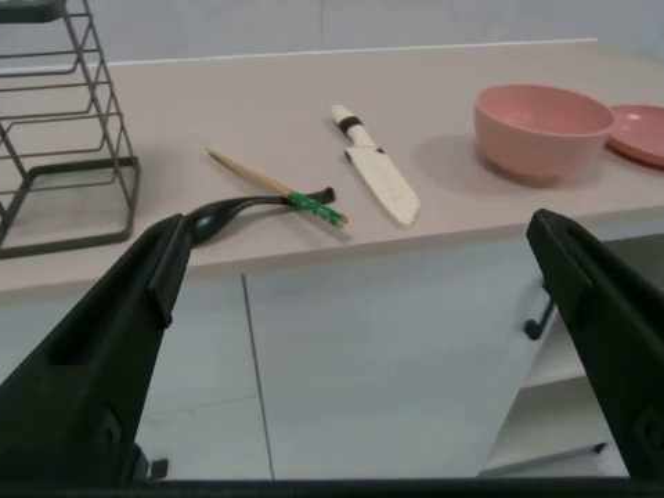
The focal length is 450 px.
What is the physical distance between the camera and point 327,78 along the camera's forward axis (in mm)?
791

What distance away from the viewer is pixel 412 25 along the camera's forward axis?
92.0cm

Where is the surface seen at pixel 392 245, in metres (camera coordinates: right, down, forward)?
(0.056, -0.003, 0.431)

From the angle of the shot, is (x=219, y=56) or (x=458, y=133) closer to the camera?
(x=458, y=133)

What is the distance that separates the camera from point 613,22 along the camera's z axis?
1.01 metres

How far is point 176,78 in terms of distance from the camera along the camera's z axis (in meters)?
0.78

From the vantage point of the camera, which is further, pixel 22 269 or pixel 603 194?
pixel 603 194

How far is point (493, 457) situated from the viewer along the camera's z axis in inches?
35.76

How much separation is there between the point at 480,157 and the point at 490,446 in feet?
1.73

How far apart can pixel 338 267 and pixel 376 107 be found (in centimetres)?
34.0

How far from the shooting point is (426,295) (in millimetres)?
499

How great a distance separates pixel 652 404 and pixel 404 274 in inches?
15.37

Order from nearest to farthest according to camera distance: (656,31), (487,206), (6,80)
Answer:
(487,206) → (6,80) → (656,31)

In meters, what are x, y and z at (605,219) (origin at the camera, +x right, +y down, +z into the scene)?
(0.281, -0.030, 0.472)

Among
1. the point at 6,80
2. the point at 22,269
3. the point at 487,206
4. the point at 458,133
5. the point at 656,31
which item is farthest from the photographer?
the point at 656,31

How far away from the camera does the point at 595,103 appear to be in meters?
0.52

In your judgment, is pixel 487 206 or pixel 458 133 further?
pixel 458 133

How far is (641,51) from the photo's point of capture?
107.3 cm

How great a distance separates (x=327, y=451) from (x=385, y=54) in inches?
28.99

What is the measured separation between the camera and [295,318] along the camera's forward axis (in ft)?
1.57

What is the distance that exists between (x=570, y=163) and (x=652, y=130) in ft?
0.83

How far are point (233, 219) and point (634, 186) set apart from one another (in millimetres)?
443

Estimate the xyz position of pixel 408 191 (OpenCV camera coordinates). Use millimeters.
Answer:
(80, -60, 483)
